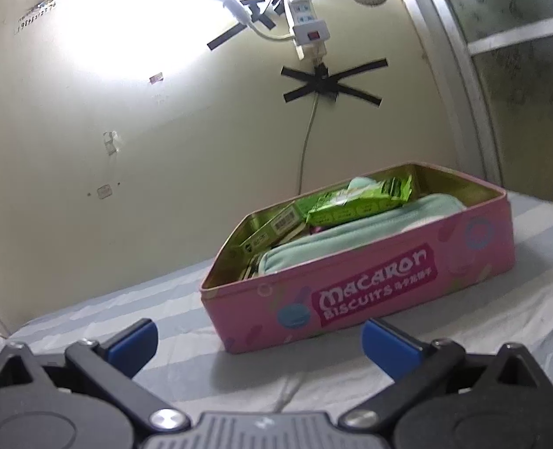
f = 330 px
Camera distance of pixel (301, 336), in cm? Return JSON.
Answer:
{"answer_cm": 27.8}
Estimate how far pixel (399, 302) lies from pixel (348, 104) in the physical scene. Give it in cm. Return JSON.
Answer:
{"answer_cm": 45.9}
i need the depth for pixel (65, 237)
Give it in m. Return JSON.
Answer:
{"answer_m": 0.628}
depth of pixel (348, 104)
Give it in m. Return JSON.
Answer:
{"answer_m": 0.606}
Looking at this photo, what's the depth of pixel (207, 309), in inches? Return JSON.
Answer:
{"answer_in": 11.1}
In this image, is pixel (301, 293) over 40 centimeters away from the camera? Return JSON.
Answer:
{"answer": false}
